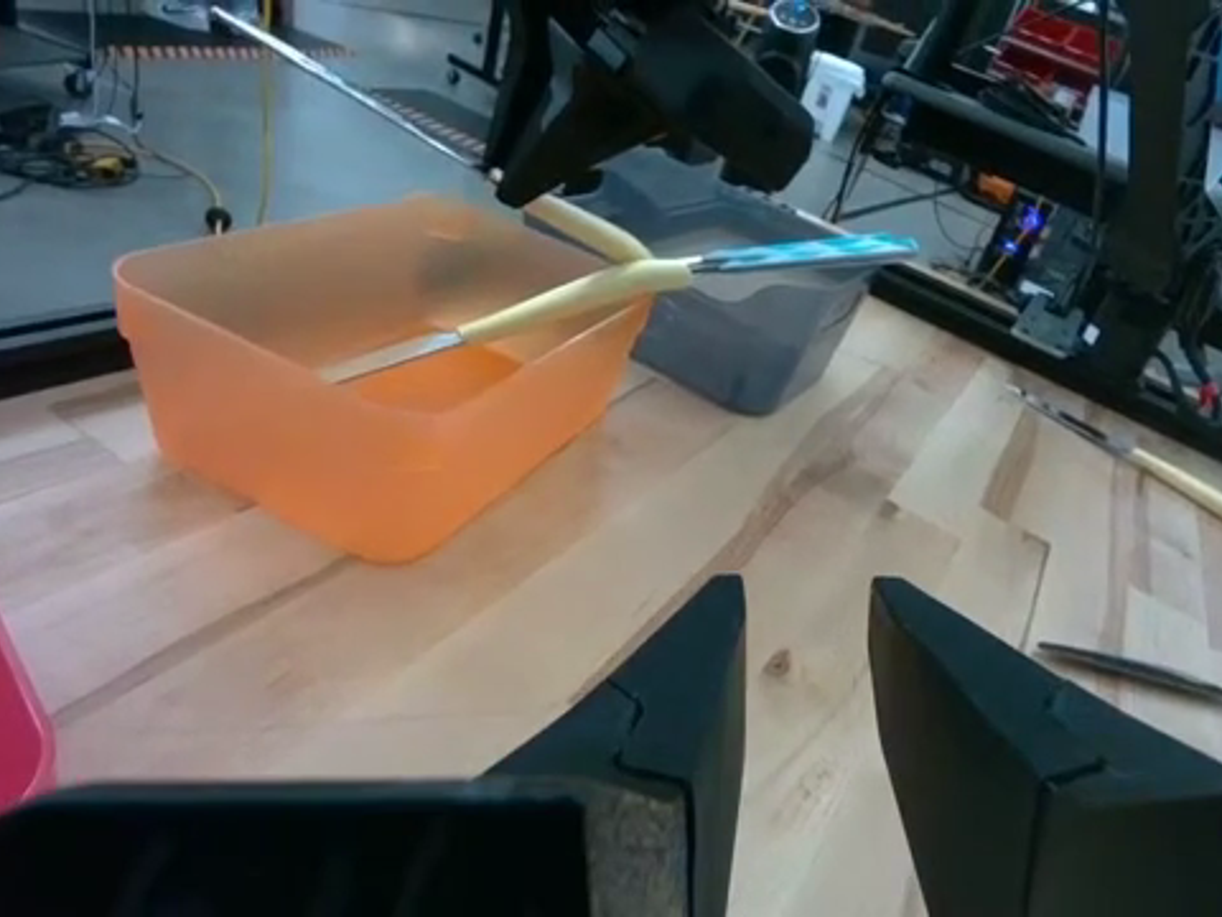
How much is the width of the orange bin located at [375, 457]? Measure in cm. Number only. 18.9
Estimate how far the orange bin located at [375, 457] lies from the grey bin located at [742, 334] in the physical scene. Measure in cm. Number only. 23.2
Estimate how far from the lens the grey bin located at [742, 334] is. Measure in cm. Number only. 44.3
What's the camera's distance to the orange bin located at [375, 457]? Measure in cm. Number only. 25.2
